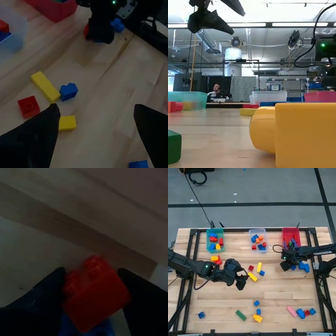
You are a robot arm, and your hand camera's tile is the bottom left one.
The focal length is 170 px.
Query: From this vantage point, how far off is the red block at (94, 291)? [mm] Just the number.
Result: 76
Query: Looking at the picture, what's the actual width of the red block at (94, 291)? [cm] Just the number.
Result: 3.0
